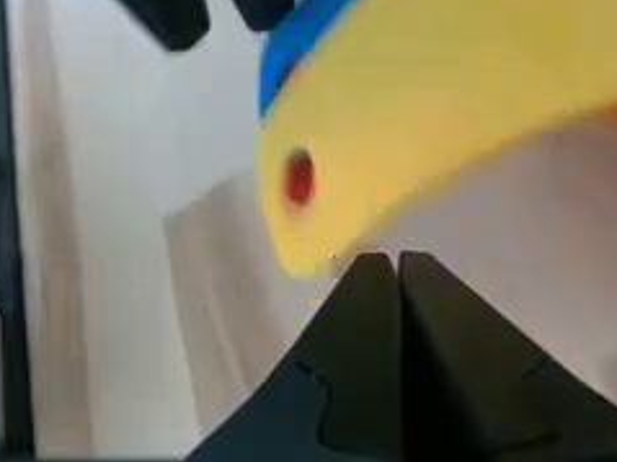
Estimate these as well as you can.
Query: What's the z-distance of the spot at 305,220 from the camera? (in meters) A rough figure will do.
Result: around 0.13 m
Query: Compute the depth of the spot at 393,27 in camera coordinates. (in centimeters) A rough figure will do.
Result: around 12 cm
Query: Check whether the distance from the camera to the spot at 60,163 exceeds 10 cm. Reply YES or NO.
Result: YES
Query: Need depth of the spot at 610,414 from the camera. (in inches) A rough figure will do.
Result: around 3 in
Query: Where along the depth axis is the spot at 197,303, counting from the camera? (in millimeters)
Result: around 206 mm
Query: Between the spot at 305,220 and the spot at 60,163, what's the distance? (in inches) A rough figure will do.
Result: around 6 in
